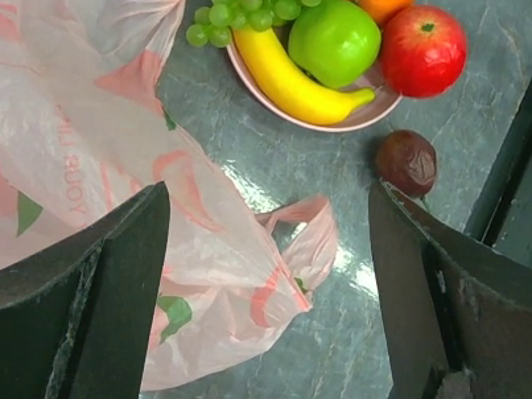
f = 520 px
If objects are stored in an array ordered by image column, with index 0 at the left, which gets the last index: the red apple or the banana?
The red apple.
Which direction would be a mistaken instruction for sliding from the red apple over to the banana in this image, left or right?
Right.
